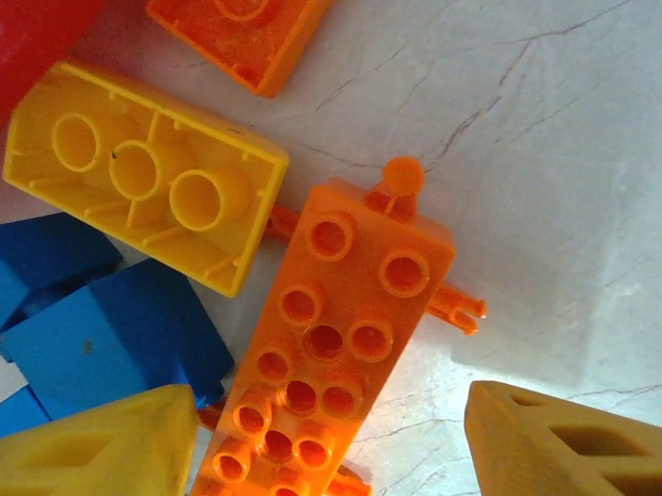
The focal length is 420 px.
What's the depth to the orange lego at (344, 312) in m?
0.089

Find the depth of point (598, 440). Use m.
0.071

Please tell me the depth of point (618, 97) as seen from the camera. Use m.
0.085

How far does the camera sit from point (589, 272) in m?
0.095

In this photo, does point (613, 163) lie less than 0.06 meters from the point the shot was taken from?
No.

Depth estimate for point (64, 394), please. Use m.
0.103

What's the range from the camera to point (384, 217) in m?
0.082

